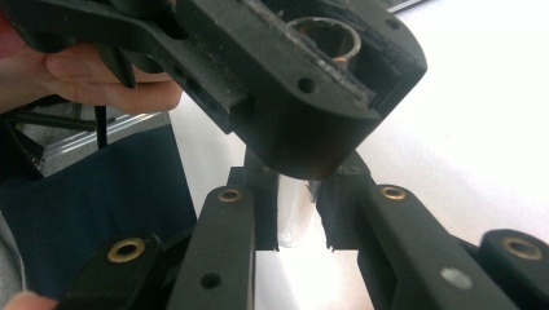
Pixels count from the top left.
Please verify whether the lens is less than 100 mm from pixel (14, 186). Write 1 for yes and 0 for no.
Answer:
0
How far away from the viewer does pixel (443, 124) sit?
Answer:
234 mm.
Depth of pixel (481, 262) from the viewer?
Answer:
62 mm.
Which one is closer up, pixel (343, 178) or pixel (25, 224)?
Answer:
Pixel (343, 178).
